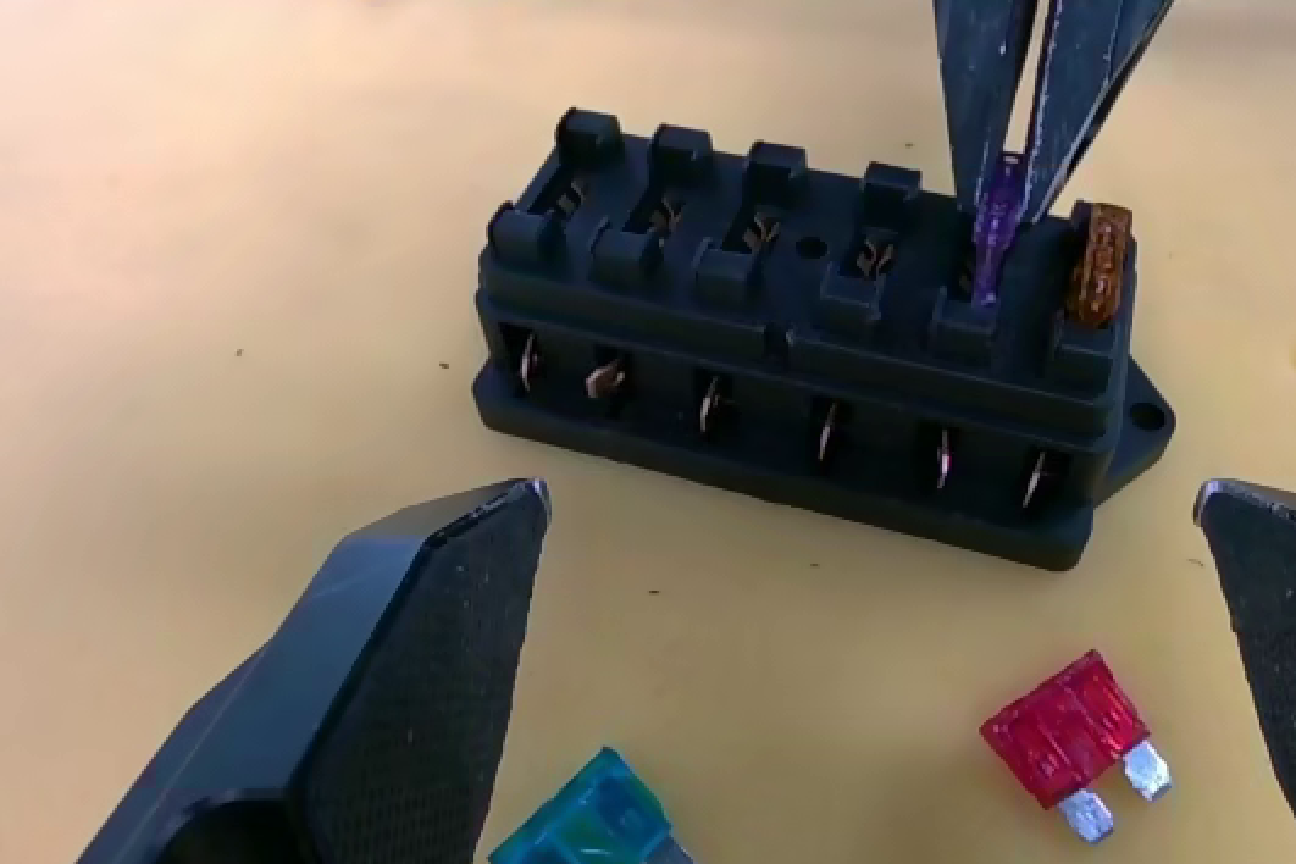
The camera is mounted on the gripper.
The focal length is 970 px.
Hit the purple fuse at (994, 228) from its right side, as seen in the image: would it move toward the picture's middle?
yes
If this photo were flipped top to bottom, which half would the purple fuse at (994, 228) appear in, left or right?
right
